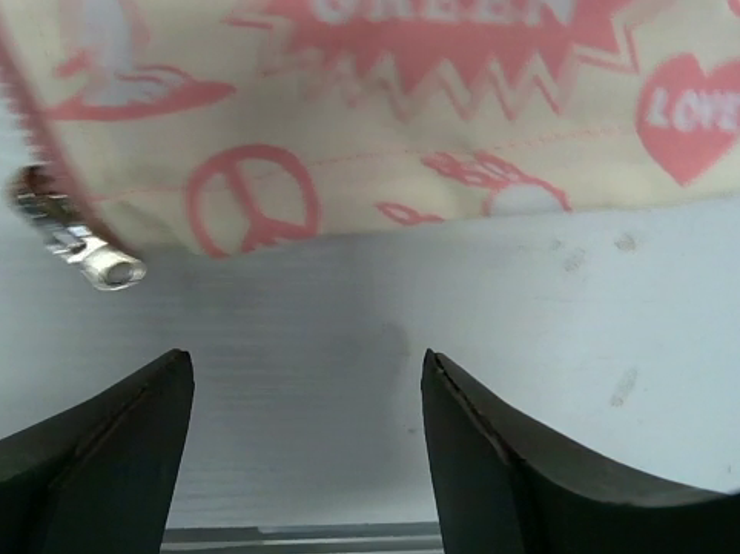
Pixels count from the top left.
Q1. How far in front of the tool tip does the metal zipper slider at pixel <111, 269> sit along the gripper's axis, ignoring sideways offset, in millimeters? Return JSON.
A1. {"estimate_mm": 13}

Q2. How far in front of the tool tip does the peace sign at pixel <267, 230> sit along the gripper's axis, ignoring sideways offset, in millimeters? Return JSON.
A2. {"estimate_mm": 23}

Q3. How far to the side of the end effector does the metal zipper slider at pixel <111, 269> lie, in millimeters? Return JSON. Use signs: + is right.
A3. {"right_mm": -46}

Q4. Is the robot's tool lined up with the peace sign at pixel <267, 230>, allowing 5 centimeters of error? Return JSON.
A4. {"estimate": true}

